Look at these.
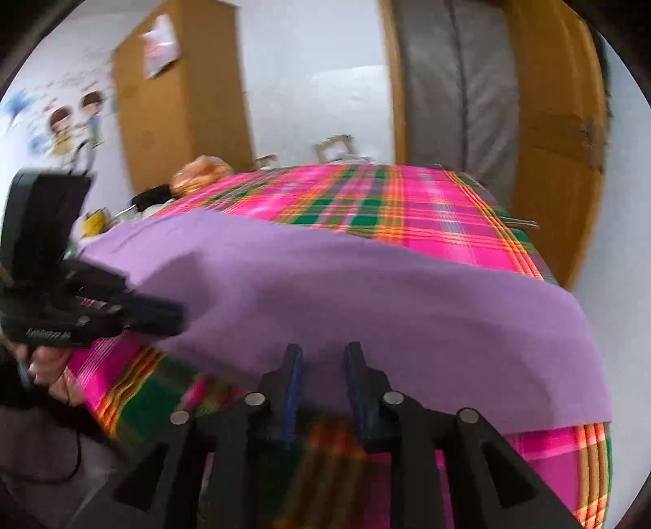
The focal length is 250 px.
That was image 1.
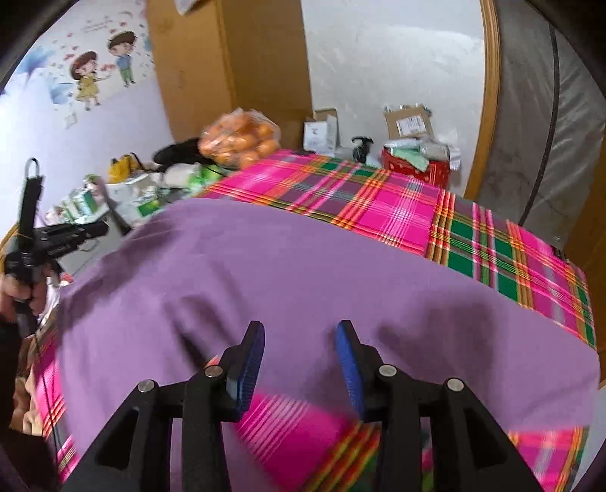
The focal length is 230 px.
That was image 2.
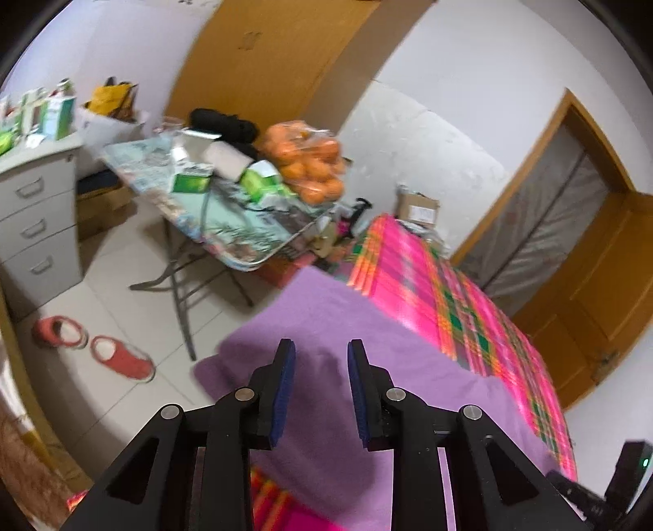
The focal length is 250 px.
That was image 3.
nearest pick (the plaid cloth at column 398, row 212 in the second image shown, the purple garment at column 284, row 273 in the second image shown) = purple garment
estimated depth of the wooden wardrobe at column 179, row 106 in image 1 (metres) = 0.879
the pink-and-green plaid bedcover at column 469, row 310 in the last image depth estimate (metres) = 0.450
